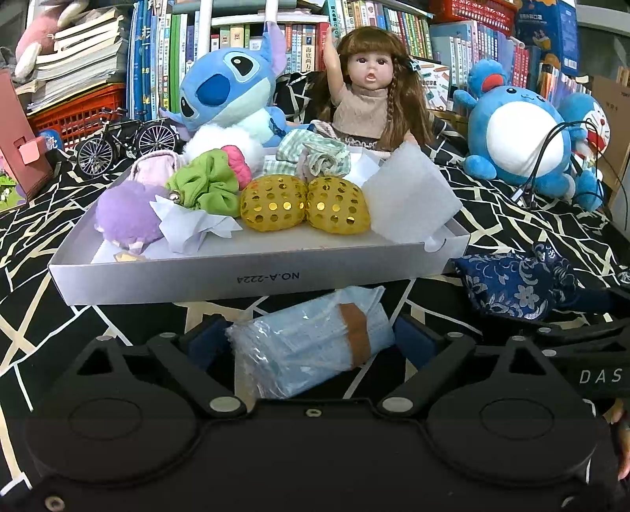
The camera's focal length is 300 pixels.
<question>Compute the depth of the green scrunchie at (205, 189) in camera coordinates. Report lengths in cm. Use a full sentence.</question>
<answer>The green scrunchie at (205, 189) has a depth from the camera of 24.1 centimetres.</answer>
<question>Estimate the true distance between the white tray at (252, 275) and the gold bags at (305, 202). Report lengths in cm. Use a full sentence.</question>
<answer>The actual distance between the white tray at (252, 275) and the gold bags at (305, 202) is close to 9.1 centimetres.</answer>
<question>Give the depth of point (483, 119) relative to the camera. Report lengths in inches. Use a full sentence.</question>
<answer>Point (483, 119) appears at a camera distance of 15.7 inches.</answer>
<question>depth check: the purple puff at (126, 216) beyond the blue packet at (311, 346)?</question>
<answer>yes</answer>
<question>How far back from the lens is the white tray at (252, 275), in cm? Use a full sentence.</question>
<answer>The camera is separated from the white tray at (252, 275) by 17.1 centimetres.</answer>
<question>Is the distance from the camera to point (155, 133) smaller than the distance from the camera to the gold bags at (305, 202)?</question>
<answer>no</answer>
